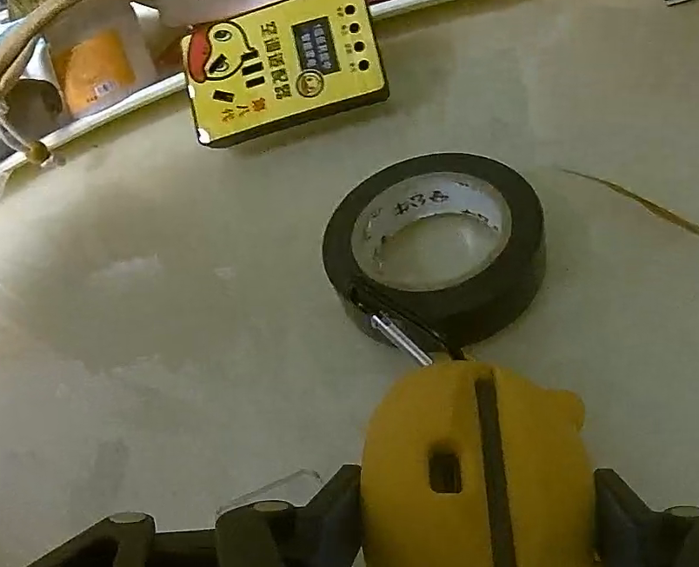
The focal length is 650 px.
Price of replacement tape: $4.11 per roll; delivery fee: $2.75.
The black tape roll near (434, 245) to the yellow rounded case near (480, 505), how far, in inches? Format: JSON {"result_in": 5}
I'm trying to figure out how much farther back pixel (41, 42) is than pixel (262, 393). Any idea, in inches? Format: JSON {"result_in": 4}
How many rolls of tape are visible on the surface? There is one roll of tape.
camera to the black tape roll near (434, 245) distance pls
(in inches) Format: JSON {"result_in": 9}
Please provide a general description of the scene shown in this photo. A yellow rounded case with a metal clip is positioned between the dark fingers of a gripper, above a pale surface. A roll of black tape lies just beyond it, and a yellow box printed with a cartoon face and Chinese characters rests farther back. Part of a tray holding assorted items is visible in the upper left corner.
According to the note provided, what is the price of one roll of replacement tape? $4.11 per roll.
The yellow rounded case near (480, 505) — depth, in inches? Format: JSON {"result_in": 4}
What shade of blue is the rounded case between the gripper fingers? The rounded case is not blue; it is yellow.
